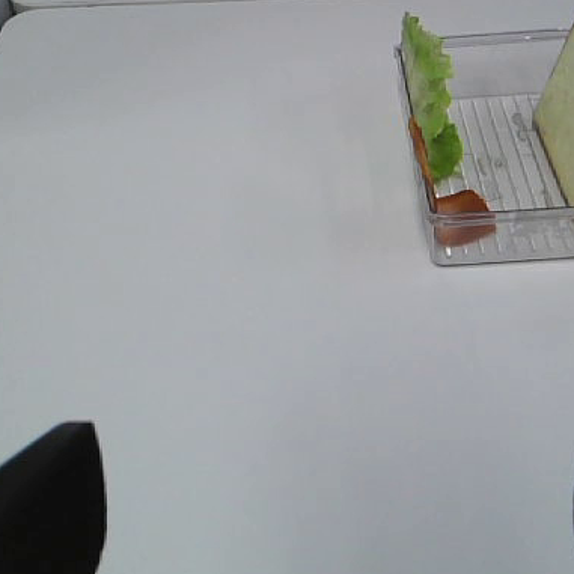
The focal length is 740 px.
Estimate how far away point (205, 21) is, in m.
0.67
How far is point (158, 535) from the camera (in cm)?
36.3
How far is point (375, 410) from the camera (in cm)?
40.6
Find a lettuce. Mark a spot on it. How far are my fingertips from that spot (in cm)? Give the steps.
Where the fingertips would meet: at (337, 469), depth ≈ 12.1 cm
Lettuce: at (428, 73), depth ≈ 48.1 cm
Ahead = object depth − fingertip depth = 48.1 − 12.1 = 36.0 cm
Right of the fingertips ≈ 5.9 cm
Down from the fingertips ≈ -16.2 cm
Distance = √(ahead² + right² + down²) = √(36.0² + 5.9² + (-16.2)²) = 39.9 cm
